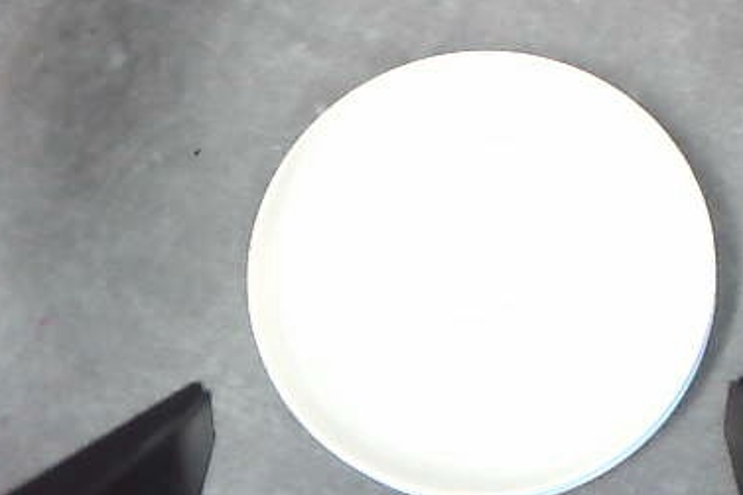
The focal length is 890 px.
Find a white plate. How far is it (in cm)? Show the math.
Location: (481, 257)
Endpoints: (249, 278), (714, 278)
Span in the image = 714 − 249 = 465 px
True span ≈ 20.5 cm
Depth = focal length × true span / span in the image = 890 × 20.5 / 465 = 39.2 cm
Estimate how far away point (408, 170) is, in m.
0.431
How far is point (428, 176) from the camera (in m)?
0.430
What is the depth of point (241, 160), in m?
0.454
